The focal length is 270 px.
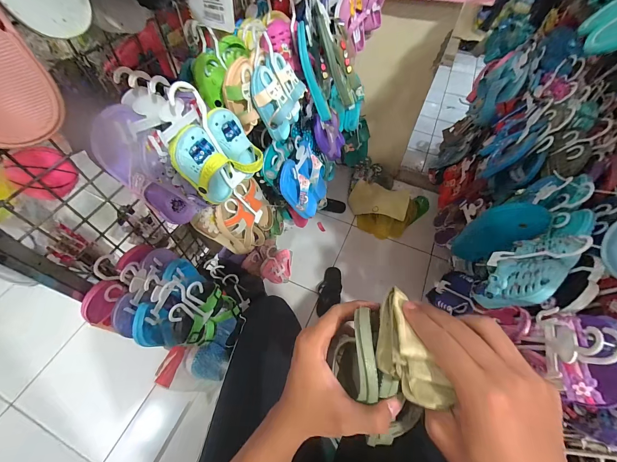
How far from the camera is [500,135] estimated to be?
700mm

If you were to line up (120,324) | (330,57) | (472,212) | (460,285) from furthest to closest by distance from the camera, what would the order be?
(472,212) → (460,285) → (330,57) → (120,324)

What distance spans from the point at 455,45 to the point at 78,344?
3012mm

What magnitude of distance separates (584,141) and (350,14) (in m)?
0.62

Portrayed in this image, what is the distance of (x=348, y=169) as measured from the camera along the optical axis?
4.730ft

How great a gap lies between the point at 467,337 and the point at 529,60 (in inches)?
37.72

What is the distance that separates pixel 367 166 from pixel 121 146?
118.1 centimetres

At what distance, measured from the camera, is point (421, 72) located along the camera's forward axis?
104.1cm

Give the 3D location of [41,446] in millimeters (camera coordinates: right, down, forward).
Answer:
(-946, 765, 950)

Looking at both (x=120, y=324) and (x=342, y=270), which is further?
(x=342, y=270)

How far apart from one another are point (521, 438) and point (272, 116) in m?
0.52

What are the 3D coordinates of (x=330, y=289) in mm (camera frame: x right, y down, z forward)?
(91, 246, 1125)

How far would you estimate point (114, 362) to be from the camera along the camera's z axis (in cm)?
118.6

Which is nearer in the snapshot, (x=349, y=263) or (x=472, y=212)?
(x=472, y=212)

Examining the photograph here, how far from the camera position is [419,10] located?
2.864 ft

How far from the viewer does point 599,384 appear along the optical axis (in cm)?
32.9

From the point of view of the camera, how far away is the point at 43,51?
0.39 meters

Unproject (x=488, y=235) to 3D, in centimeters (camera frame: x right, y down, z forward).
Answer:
(40.8, 1.0, 60.9)

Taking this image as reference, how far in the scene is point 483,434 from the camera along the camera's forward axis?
17.1 cm

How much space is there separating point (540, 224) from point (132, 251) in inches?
32.76

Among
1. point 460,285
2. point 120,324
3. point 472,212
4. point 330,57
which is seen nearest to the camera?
point 120,324

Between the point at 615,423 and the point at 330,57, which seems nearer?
the point at 615,423

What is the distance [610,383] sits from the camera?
0.32 m
